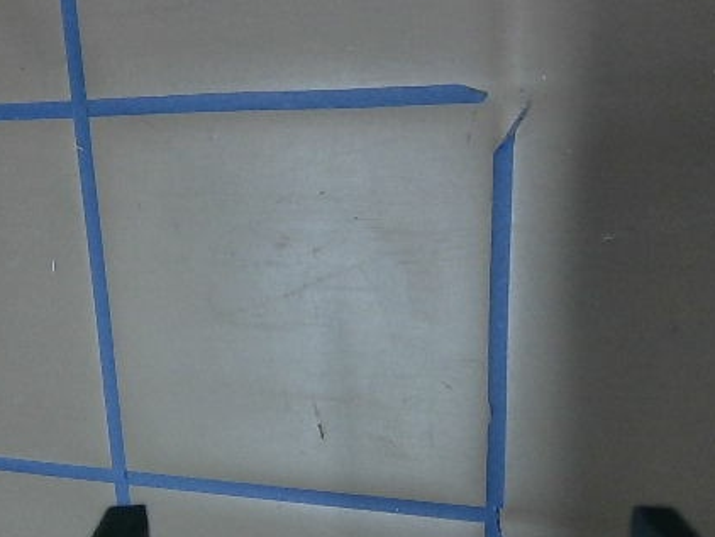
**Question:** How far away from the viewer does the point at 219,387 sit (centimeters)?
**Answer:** 47.5 centimeters

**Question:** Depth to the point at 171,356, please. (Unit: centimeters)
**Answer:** 47.7 centimeters

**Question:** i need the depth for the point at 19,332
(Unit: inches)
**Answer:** 19.5 inches

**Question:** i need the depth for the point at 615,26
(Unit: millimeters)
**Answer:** 380 millimeters

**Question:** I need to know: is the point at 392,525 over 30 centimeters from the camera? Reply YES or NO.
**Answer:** YES

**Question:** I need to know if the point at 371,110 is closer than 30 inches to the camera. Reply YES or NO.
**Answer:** YES

